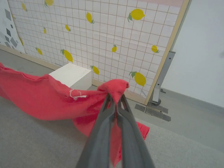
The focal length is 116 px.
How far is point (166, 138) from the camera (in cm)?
28.0
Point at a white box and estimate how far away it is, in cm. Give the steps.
Location: (71, 74)
Edges: (55, 70), (91, 82)
Span in the image = √((91 - 55)² + (82 - 70)²) = 38 px
Real span ≈ 28.0 cm
Depth = focal length · real span / span in the image = 116 · 28.0 / 38 = 85.5 cm
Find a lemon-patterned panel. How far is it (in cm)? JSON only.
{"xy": [102, 34], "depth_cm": 69.9}
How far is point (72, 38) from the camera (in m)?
0.805
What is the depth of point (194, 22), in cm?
61.1
